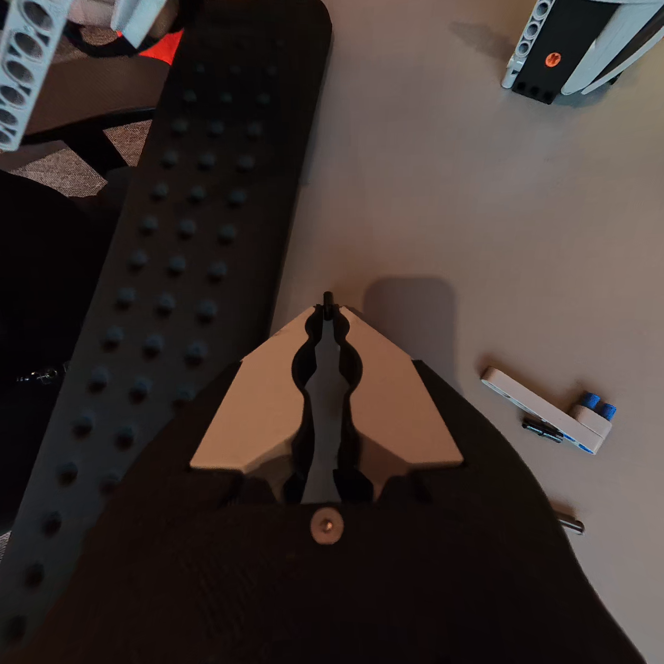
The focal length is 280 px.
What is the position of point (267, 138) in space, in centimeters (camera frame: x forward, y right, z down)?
(15.9, -3.7, -11.0)

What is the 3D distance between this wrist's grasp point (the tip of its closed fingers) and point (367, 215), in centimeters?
6.1

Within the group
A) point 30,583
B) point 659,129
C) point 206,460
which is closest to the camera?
point 206,460

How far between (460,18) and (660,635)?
1.126 ft

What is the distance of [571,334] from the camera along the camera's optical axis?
141 mm

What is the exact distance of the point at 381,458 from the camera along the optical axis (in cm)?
6.7

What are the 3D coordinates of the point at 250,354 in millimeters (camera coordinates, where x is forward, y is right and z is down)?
(98, -29, 8)

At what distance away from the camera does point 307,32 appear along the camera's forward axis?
0.172 meters

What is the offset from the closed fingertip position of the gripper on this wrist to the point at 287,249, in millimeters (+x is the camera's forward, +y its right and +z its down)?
(12, -25, -36)

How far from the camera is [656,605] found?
0.382 ft

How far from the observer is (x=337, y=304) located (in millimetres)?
147

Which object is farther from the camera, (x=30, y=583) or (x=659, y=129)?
(x=659, y=129)

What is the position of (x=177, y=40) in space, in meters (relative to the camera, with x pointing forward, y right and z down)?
(0.762, -0.422, -0.798)

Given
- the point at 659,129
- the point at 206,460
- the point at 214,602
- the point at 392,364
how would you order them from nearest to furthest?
1. the point at 214,602
2. the point at 206,460
3. the point at 392,364
4. the point at 659,129

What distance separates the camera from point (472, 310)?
148 mm

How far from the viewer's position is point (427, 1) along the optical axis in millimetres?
190

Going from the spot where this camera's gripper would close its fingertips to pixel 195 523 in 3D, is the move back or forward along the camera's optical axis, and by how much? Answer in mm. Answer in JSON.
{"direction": "back", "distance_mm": 102}

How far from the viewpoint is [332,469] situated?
14.0 centimetres

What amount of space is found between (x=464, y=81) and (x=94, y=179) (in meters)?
1.461

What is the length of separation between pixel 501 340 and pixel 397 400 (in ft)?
0.311

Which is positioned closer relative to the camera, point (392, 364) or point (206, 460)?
point (206, 460)

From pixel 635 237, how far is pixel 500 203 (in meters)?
0.069

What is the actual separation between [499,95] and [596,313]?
0.466 feet

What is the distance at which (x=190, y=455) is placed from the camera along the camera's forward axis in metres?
0.066

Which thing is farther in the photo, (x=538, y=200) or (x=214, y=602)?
(x=538, y=200)

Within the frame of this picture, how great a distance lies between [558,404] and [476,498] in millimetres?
111

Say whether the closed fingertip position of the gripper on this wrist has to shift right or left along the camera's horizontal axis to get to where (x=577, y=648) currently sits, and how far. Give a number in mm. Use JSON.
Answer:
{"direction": "right", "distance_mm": 35}
